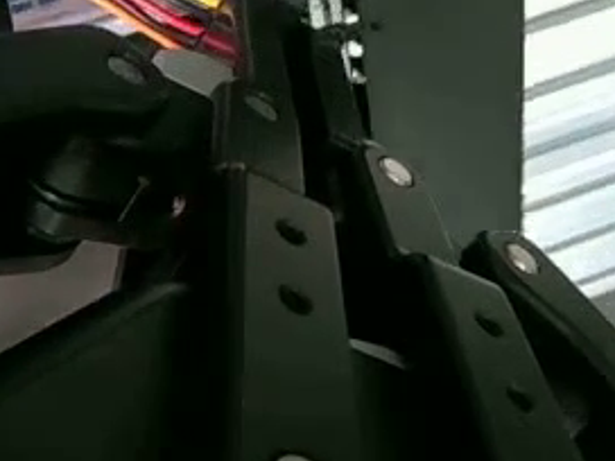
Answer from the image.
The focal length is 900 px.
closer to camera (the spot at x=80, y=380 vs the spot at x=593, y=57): the spot at x=80, y=380
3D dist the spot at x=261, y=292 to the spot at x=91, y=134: 1.3in
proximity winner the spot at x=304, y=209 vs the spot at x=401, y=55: the spot at x=304, y=209
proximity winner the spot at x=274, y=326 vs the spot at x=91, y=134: the spot at x=274, y=326
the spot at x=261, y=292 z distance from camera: 3.3in
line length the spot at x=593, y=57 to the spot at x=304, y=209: 15.1in
